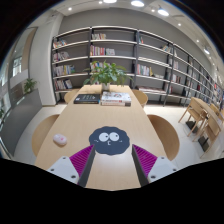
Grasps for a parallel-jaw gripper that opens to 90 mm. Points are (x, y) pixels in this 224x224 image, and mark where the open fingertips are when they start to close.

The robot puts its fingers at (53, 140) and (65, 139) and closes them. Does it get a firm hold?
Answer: No

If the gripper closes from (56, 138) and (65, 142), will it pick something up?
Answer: No

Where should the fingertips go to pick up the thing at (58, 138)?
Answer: [[54, 143], [67, 138]]

